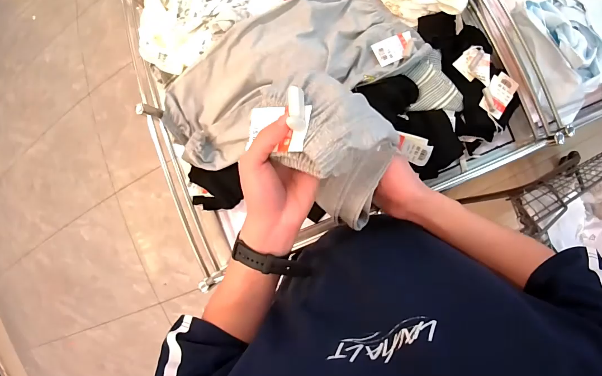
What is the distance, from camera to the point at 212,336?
1.178ft

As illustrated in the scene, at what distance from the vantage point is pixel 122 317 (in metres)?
1.685

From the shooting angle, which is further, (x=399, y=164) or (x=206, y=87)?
(x=206, y=87)

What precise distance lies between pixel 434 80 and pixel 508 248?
0.381 metres

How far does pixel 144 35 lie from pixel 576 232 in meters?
1.204

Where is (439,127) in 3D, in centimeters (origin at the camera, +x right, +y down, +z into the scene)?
(25.6, -11.5, 59.7)

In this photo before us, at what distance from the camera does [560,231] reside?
682mm

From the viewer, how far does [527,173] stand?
129.6 cm

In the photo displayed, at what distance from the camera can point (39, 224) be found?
1668 mm

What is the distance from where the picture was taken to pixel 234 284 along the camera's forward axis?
369mm

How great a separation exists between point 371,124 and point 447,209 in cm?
15.2

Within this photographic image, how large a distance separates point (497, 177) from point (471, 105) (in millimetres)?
972

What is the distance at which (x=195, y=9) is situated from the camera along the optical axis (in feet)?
2.047

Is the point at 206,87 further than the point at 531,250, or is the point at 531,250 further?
the point at 206,87

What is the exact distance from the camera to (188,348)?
0.342m

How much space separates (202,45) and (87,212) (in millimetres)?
1482

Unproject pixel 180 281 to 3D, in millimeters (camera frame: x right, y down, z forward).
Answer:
(-639, 478, 1668)

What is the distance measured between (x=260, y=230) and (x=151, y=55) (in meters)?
0.587

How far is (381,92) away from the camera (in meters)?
0.583

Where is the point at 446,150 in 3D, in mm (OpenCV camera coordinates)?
(272, -72, 605)
